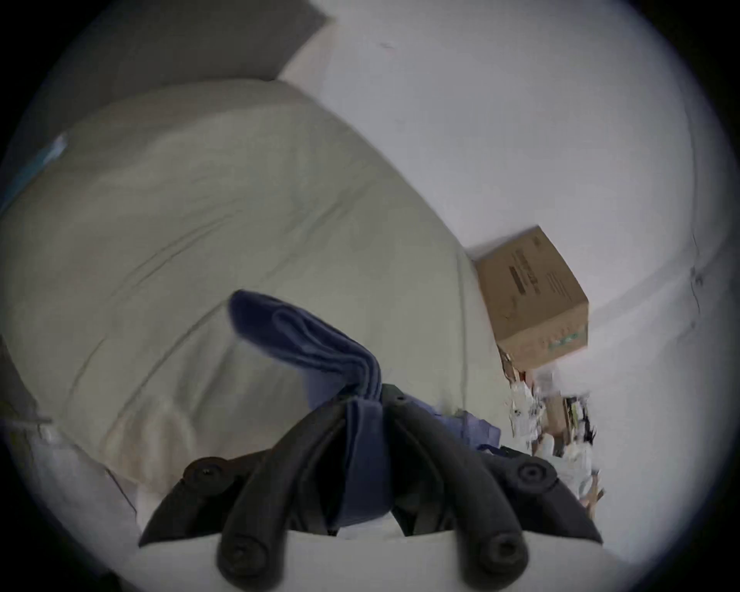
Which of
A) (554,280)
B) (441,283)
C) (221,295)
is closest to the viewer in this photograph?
(221,295)

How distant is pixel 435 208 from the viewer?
1.081 m

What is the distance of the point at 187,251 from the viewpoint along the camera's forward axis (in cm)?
17.6

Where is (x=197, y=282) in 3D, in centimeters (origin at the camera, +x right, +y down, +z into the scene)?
(-17.3, -1.4, 17.6)

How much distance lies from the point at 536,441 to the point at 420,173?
1607mm

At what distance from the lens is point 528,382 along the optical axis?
1.106 meters

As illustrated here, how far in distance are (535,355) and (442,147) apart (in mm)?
1180

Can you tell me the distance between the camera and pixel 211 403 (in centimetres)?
14.4

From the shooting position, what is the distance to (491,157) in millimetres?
814

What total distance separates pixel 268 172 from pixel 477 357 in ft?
2.399

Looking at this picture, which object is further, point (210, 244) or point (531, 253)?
point (531, 253)

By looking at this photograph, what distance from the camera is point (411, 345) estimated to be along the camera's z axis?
0.396 m

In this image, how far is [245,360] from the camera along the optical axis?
0.608ft

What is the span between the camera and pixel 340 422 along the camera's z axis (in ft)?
0.249

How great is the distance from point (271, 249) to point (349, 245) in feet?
0.518

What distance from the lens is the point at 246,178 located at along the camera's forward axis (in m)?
0.271

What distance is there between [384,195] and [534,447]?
148.3 centimetres

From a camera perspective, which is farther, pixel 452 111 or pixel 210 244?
pixel 452 111

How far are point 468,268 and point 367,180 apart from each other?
716mm

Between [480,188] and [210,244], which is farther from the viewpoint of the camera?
[480,188]

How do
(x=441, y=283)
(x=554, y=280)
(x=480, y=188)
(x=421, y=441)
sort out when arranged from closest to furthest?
(x=421, y=441) < (x=441, y=283) < (x=554, y=280) < (x=480, y=188)

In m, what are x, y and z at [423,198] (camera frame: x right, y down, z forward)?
(0.277, -0.514, 1.047)

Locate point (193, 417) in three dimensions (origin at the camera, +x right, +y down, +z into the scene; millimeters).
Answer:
(-148, 101, 125)
